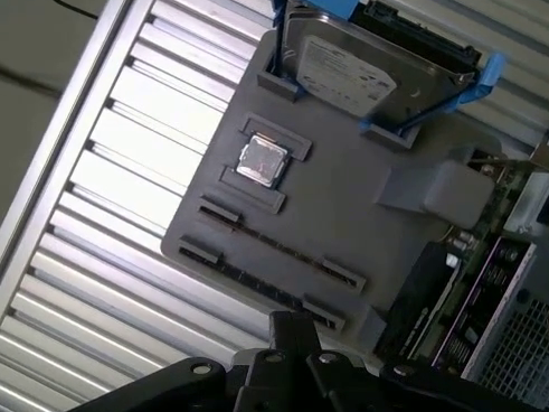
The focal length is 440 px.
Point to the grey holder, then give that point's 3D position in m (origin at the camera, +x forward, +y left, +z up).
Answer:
(349,196), at (0.361, -0.061, 0.008)

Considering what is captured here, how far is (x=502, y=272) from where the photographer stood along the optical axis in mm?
336

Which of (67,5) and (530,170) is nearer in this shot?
(530,170)

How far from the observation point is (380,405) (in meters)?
0.089

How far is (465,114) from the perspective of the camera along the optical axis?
0.367 meters

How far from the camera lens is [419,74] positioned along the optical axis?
224 mm

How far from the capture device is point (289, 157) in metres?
0.350

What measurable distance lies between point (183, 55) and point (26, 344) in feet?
0.924

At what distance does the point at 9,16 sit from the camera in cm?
113.2

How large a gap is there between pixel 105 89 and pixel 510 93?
0.336 meters

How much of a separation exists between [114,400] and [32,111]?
1.246 m

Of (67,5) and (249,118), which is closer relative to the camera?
(249,118)

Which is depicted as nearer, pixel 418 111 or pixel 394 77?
pixel 394 77

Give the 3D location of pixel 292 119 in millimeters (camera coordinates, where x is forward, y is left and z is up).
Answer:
(357, -14, 70)

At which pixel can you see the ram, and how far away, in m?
(277, 250), 0.361 m

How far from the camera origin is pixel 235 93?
0.357 m

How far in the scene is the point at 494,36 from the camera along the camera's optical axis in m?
0.363

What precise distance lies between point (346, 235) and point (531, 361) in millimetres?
150

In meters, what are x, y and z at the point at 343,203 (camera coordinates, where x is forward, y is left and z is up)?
(0.362, -0.056, 0.002)
